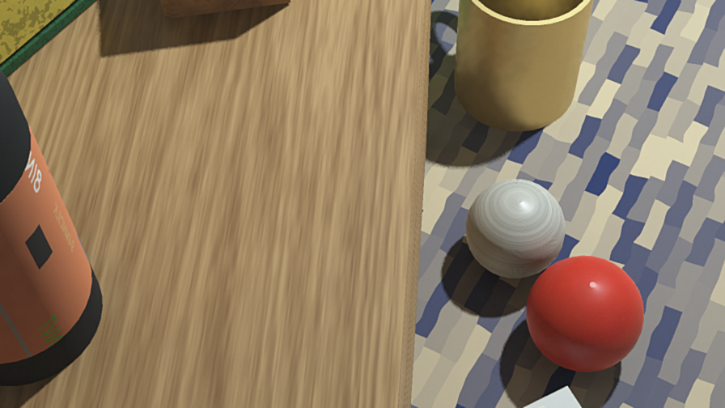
Between pixel (616, 247) and pixel (597, 313), what's closest to the camera?

pixel (597, 313)

How far is pixel (548, 246) from pixel (597, 313)? Measure in meters. No need to be exact. Just the number.

0.06

Estimate the camera's range to the ball located at (585, 313). Measure in meters. No need to be exact. Just the number.

0.56

